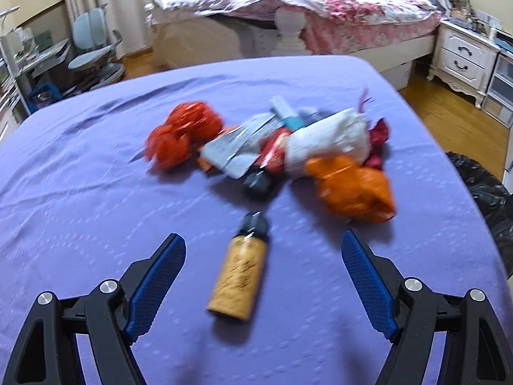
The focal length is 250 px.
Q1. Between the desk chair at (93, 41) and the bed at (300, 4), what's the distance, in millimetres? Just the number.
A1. 2176

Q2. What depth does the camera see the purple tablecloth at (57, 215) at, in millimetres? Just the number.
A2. 186

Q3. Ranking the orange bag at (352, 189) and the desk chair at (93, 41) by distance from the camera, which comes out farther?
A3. desk chair

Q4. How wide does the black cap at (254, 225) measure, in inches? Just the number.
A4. 0.7

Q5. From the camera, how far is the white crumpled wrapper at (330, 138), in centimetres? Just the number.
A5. 15.5

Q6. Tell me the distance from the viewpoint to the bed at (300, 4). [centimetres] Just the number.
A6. 56.1

